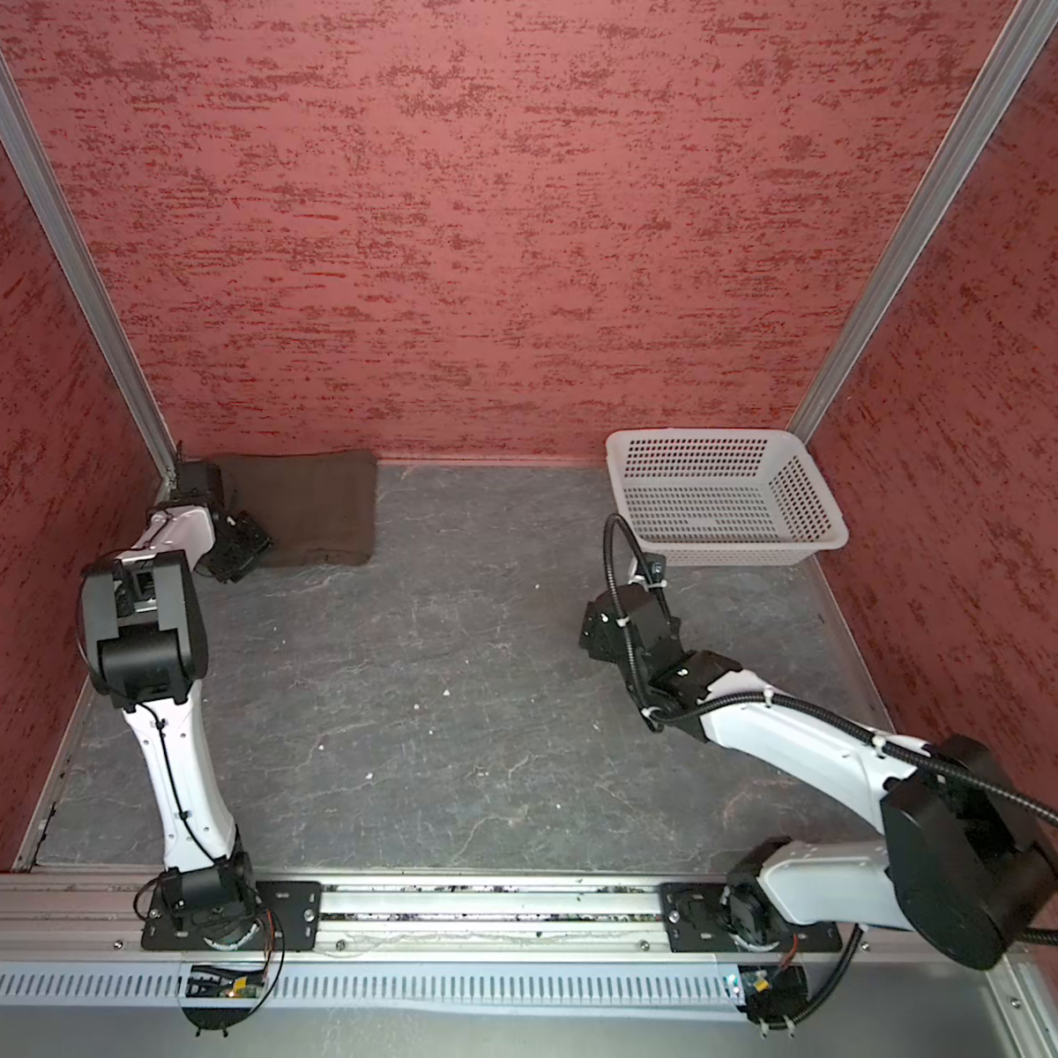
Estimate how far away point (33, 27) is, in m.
0.738
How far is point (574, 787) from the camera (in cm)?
85.6
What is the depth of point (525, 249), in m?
0.931
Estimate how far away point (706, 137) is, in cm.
81.8
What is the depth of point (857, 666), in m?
1.027
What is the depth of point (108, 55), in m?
0.758
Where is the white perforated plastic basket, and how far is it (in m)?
(744, 496), 1.179 m
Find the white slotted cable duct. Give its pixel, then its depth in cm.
(381, 986), 71.5 cm
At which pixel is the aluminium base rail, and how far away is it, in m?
(379, 928), 0.749 m
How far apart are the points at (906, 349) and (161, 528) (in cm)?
105.5
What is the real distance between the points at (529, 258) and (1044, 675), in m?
0.822
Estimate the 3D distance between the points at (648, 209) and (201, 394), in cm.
79.6
